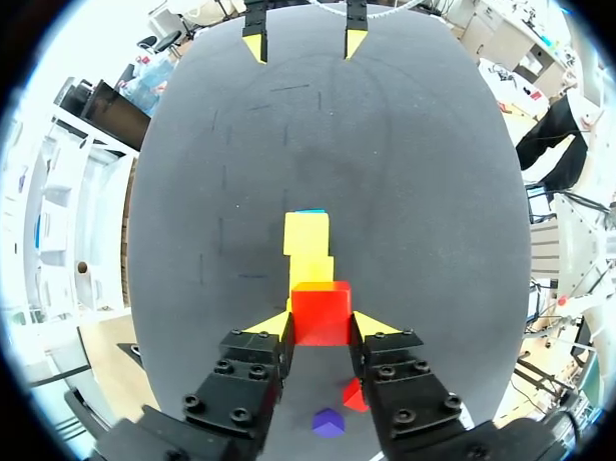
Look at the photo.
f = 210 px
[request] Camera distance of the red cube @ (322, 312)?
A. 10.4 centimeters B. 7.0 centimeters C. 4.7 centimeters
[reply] A. 10.4 centimeters
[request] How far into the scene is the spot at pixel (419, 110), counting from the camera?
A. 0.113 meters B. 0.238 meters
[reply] B. 0.238 meters
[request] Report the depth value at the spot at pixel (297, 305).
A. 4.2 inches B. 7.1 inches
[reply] A. 4.2 inches
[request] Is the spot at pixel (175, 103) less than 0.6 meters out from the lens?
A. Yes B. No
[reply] A. Yes
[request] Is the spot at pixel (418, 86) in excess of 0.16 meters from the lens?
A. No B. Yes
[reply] B. Yes
